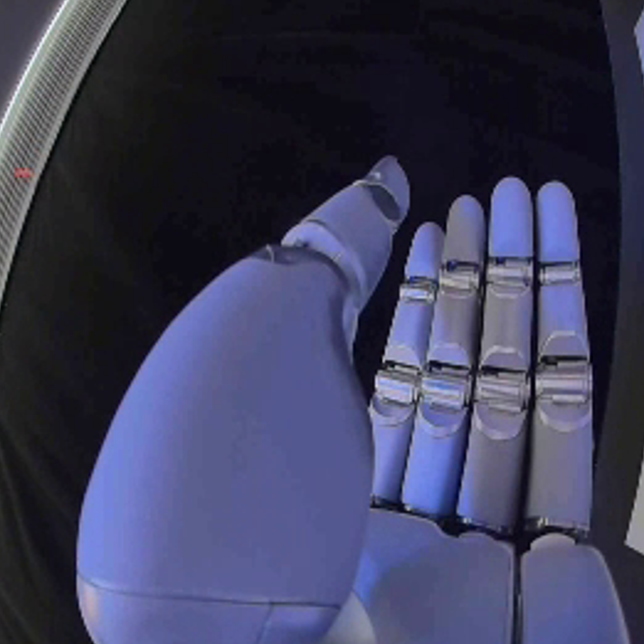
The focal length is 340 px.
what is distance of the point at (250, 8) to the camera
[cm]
The camera is 86cm from the point at (250, 8).
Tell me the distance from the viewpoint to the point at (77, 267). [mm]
883mm.
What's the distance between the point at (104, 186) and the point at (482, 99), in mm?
1081mm
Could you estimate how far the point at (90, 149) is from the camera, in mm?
It's 1001mm away.
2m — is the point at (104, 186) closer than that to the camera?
Yep
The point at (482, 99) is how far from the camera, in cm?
58cm or so.
